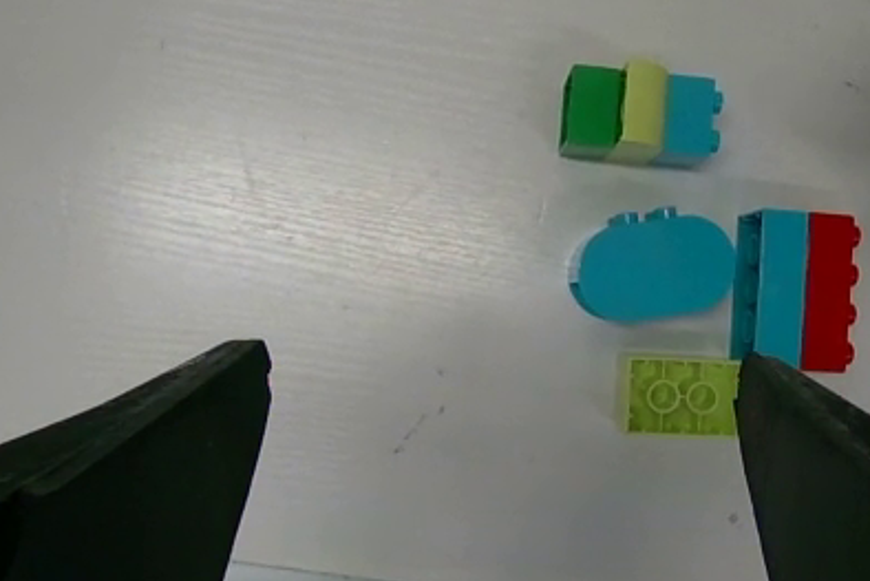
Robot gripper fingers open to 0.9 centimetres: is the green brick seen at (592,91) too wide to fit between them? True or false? true
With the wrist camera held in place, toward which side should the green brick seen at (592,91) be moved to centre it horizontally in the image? left
